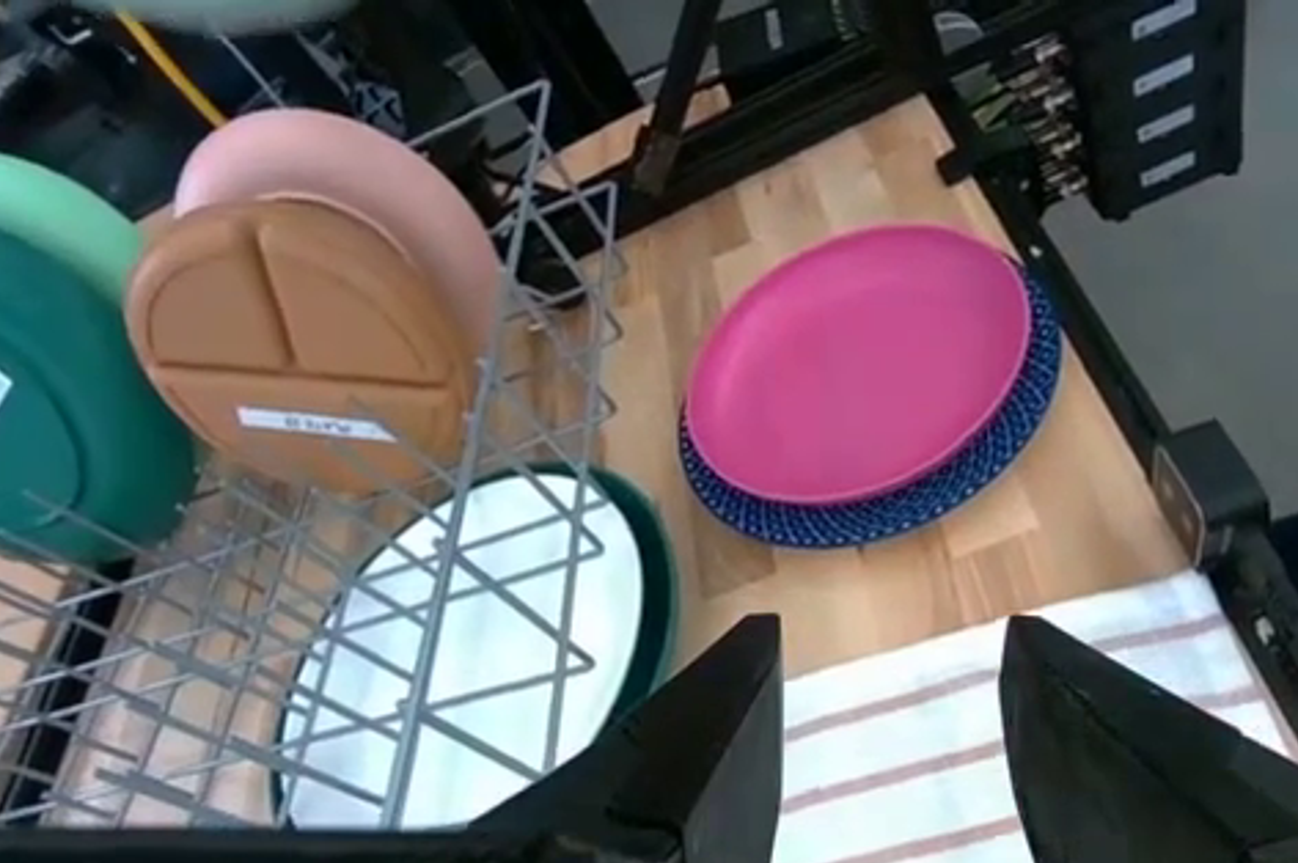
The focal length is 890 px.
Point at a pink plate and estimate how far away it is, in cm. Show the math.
Pixel: (864, 355)
Endpoints: (693, 441), (1024, 291)
Size in the image = √((1024 - 693)² + (441 - 291)²) = 363 px
Physical size ≈ 19.3 cm
Depth = focal length · physical size / size in the image = 890 · 19.3 / 363 = 47.3 cm
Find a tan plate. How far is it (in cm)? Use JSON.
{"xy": [309, 358], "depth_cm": 50.0}
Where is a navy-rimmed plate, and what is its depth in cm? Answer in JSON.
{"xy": [815, 526], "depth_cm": 44.8}
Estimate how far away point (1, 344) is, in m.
0.536
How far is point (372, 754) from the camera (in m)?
0.474
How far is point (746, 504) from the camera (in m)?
0.468
